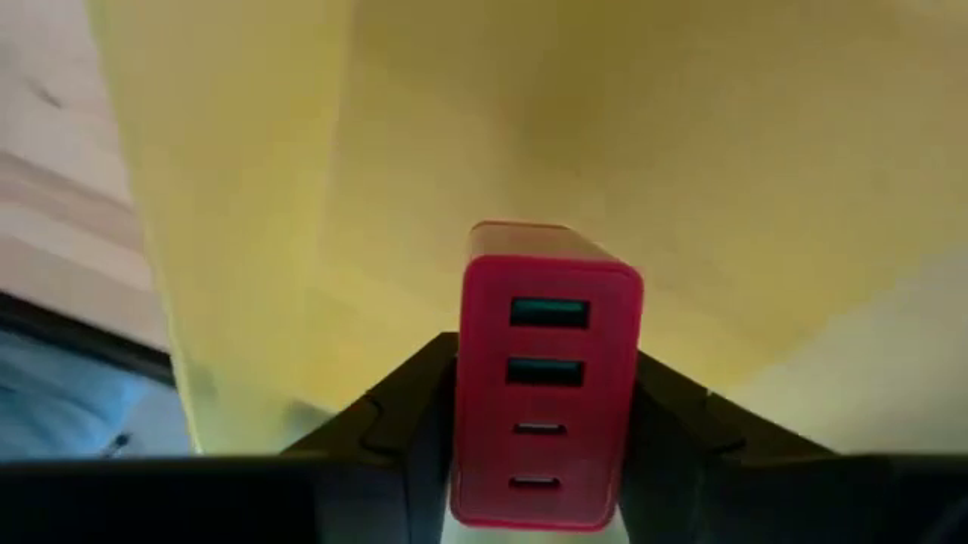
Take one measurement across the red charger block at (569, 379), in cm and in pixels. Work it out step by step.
True span ≈ 2.8 cm
Endpoints: (456, 371), (633, 384)
Apparent span = √((633 - 456)² + (384 - 371)²) = 177 px
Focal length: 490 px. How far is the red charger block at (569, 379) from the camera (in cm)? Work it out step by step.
Depth = focal length · true span / apparent span = 490 · 2.8 / 177 = 7.8 cm
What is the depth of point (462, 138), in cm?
13.1
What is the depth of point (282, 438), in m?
0.28
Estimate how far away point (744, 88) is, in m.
0.11
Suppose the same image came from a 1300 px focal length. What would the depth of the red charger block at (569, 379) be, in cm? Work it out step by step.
Depth = focal length · true span / apparent span = 1300 · 2.8 / 177 = 20.6 cm
